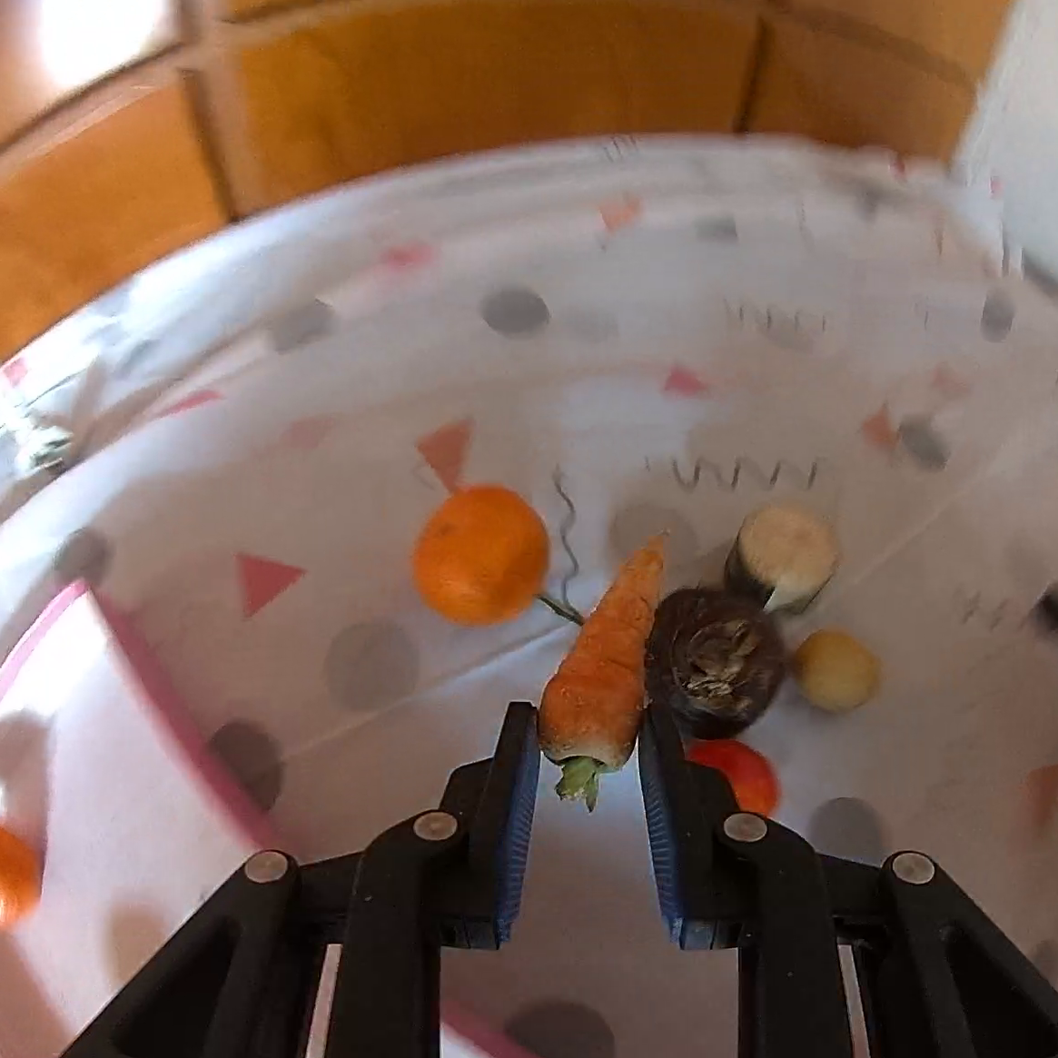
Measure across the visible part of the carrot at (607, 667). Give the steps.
Physical span ≈ 1.8 cm
Opposite edges: (564, 658), (643, 675)
Span in pixels = √((643 - 564)² + (675 - 658)²) = 81 px
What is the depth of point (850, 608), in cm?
18.5
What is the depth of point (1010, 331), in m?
0.27
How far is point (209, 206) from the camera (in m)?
0.22
